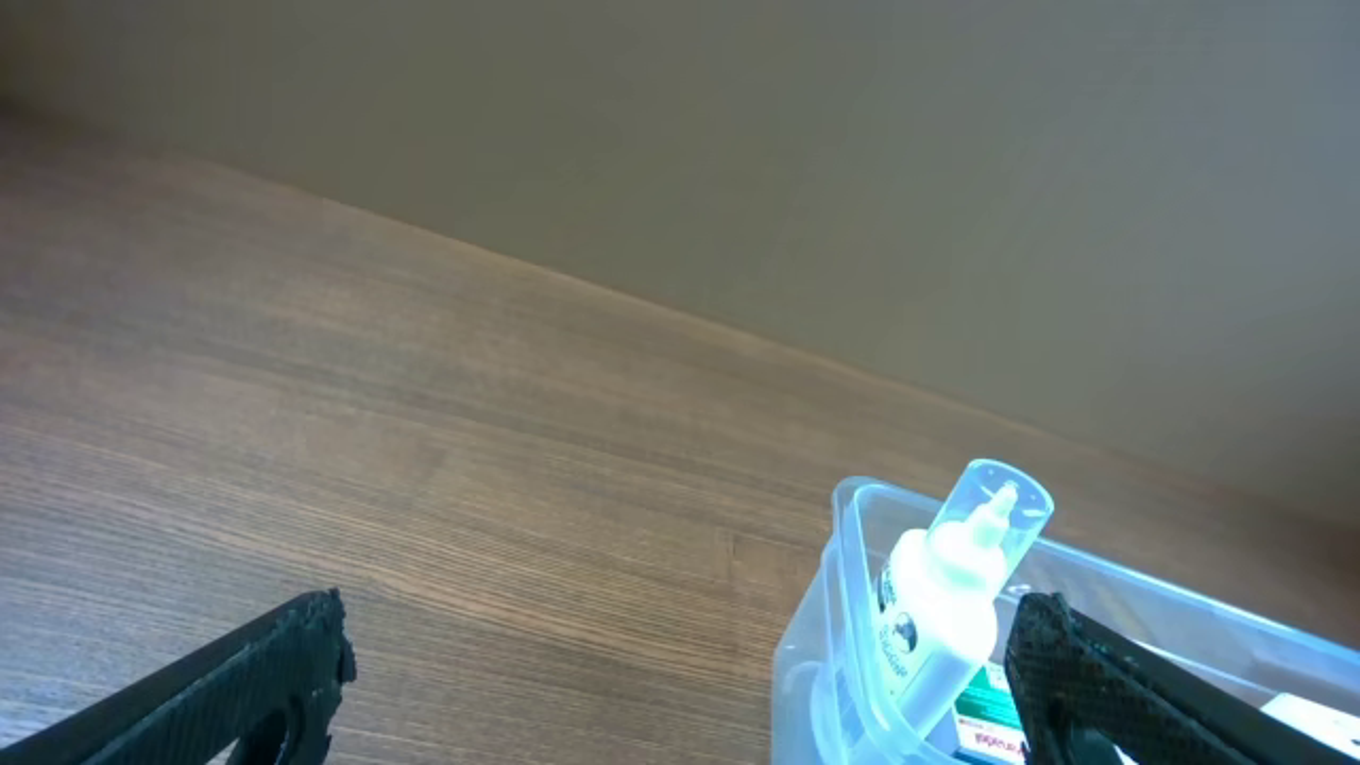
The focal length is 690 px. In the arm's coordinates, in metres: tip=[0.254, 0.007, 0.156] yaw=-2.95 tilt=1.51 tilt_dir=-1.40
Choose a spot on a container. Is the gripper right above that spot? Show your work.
Container: at (1248, 644)
Spot straight below the gripper: below the picture
Gap right in the picture ≈ 0.297 m
Gap up in the picture ≈ 0.139 m
Picture right, in the arm's axes = (cos(yaw), sin(yaw)) = (cos(-2.95), sin(-2.95)) = (-0.982, -0.190)
Picture up, in the arm's axes = (-sin(yaw), cos(yaw)) = (0.190, -0.982)
Move = gap right * picture right + gap up * picture up = 0.297 * (-0.982, -0.190) + 0.139 * (0.190, -0.982) = (-0.265, -0.193) m
New position = tip + move = (0.254, 0.007) + (-0.265, -0.193) = (-0.011, -0.186) m
Distance to move = sqrt((-0.265)^2 + (-0.193)^2) = 0.328 m
Lined up (within 0.02 m)? 0.328 >= 0.02, so no
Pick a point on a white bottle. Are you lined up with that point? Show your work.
White bottle: at (950, 562)
Spot straight below the gripper: below the picture
Gap right in the picture ≈ 0.113 m
Gap up in the picture ≈ 0.101 m
Picture right, in the arm's axes = (cos(yaw), sin(yaw)) = (cos(-2.95), sin(-2.95)) = (-0.982, -0.190)
Picture up, in the arm's axes = (-sin(yaw), cos(yaw)) = (0.190, -0.982)
Move = gap right * picture right + gap up * picture up = 0.113 * (-0.982, -0.190) + 0.101 * (0.190, -0.982) = (-0.092, -0.121) m
New position = tip + move = (0.254, 0.007) + (-0.092, -0.121) = (0.162, -0.114) m
Distance to move = sqrt((-0.092)^2 + (-0.121)^2) = 0.152 m
Lined up (within 0.02 m)? 0.152 >= 0.02, so no
